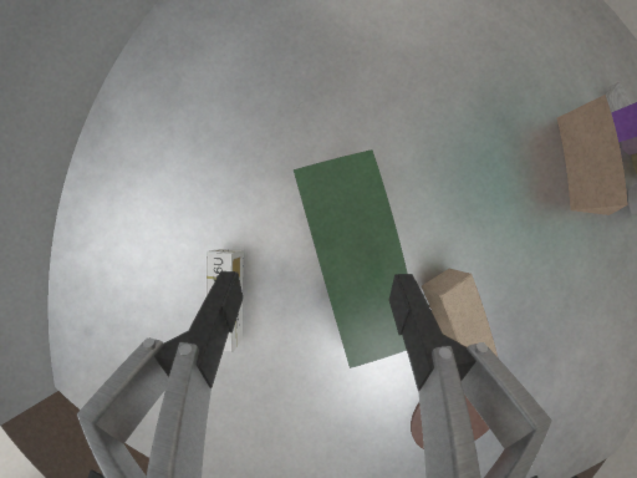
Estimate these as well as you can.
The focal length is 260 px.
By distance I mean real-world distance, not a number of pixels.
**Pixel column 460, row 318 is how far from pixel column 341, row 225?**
around 93 millimeters

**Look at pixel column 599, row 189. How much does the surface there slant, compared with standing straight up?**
around 0°

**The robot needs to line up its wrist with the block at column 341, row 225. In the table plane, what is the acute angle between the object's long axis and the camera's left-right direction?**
around 74°

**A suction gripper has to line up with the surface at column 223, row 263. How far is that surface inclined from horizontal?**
around 0°

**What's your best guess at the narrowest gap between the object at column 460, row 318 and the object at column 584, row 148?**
around 156 millimeters

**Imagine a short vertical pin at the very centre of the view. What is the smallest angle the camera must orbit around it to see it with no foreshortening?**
around 89°

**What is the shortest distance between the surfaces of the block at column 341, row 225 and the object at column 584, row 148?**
around 198 millimeters

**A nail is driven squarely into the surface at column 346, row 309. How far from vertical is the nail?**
around 0°

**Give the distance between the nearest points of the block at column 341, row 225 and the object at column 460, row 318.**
around 15 millimeters

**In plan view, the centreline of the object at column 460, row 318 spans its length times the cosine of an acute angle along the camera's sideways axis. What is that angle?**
around 62°

